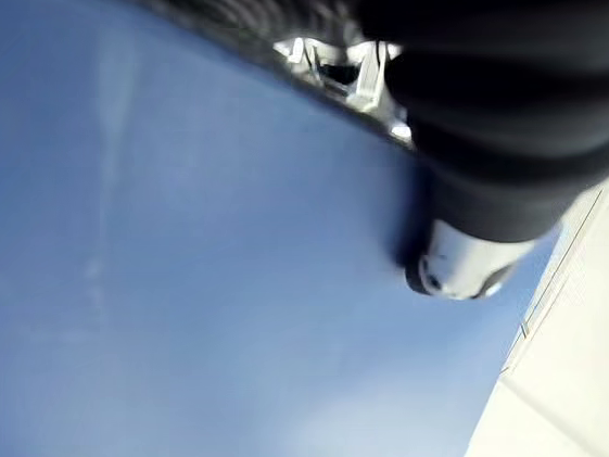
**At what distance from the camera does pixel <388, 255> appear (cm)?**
8.0

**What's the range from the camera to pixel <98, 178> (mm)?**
50

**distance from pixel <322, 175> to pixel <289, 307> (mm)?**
30

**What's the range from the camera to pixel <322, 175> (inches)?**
2.6

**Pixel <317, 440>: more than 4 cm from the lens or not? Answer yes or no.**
Yes.

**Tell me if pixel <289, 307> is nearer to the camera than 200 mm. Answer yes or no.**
Yes.

